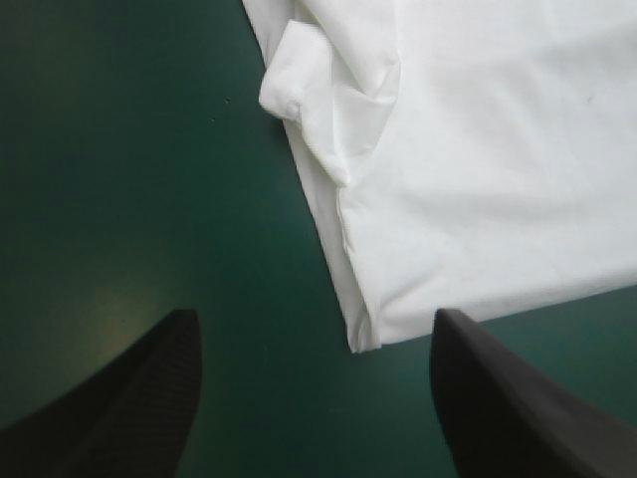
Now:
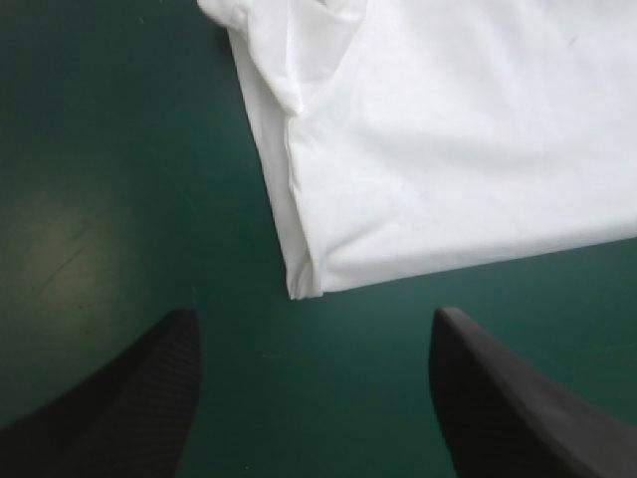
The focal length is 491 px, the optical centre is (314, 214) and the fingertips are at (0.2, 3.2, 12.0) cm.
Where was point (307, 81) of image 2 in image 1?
[352, 156]
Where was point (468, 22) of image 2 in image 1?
[491, 92]
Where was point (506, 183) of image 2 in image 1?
[542, 233]
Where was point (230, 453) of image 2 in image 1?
out of view
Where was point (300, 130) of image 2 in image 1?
[349, 199]
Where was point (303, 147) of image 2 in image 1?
[353, 213]
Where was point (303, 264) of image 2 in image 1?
[361, 318]
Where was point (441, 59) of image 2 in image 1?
[469, 127]
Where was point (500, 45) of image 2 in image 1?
[521, 110]
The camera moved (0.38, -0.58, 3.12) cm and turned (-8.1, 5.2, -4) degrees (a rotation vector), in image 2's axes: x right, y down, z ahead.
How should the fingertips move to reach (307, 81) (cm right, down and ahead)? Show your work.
In image 1: (352, 156)
Lens distortion: small
With the camera's turn undone = (352, 156) rotated by (8.1, -5.2, 4) degrees = (314, 86)
Disparity in x = 314 − 307 = 7 px, too small to triangulate
Estimated depth ≈ 23.2 cm
Right of the camera = (x − centre x) × depth / focal length = (307 − 314) × 23.2 / 491 = -0.3 cm
Down from the camera = (y − centre y) × depth / focal length = (81 − 214) × 23.2 / 491 = -6.3 cm
From the fingertips = (right, down, depth) − fingertips = (-0.3, -6.3, 23.2) − (0.2, 3.2, 12.0) = (-0.5, -9.5, 11.2) cm
Between the fingers? no
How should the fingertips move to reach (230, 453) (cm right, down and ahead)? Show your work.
In image 1: out of view, so can't triangulate
Estimated depth ≈ 26.1 cm
Right of the camera = (x − centre x) × depth / focal length = (230 − 314) × 26.1 / 491 = -4.5 cm
Down from the camera = (y − centre y) × depth / focal length = (453 − 214) × 26.1 / 491 = 12.7 cm
From the fingertips = (right, down, depth) − fingertips = (-4.5, 12.7, 26.1) − (0.2, 3.2, 12.0) = (-4.7, 9.5, 14.1) cm
Between the fingers? no
